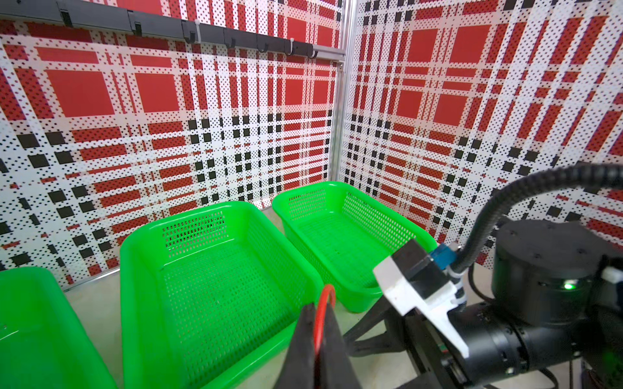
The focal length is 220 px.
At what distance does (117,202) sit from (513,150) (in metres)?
0.926

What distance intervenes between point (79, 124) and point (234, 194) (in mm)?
364

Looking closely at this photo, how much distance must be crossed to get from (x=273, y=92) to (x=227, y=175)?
0.265m

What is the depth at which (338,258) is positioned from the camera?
1.808 feet

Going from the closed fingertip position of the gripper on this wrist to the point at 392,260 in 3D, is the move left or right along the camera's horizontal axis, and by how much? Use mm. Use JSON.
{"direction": "right", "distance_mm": 65}

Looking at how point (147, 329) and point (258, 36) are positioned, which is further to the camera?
point (258, 36)

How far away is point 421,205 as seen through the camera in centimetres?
71.8

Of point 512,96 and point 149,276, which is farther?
point 512,96

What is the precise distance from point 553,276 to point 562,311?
0.030 m

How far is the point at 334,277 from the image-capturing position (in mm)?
391

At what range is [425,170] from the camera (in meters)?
0.681

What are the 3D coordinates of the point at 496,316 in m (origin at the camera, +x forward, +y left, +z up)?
(0.193, -0.161, -0.103)

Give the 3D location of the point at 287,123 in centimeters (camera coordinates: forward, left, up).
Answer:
(72.6, 9.0, 21.6)

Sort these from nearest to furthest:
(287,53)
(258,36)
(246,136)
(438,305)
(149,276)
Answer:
(438,305) → (149,276) → (258,36) → (287,53) → (246,136)

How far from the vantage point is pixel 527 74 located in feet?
1.553

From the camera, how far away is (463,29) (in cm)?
52.8

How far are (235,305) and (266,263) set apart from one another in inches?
4.06

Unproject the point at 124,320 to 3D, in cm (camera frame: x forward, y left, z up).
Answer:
(29.7, 25.9, -16.3)

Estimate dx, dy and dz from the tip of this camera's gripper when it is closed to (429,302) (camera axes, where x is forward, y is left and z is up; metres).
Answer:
(0.072, -0.088, -0.029)

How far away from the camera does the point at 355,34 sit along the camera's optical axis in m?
0.726

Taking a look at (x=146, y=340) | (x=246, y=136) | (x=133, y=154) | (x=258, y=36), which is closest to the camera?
(x=146, y=340)

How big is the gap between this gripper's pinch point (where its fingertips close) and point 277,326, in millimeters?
358

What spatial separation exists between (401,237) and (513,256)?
0.395 m

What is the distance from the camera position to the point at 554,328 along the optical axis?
0.170 meters

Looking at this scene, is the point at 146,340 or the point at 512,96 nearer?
the point at 146,340

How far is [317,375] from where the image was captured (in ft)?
0.201

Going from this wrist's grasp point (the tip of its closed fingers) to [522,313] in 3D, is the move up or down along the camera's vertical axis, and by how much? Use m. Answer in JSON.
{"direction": "down", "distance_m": 0.041}
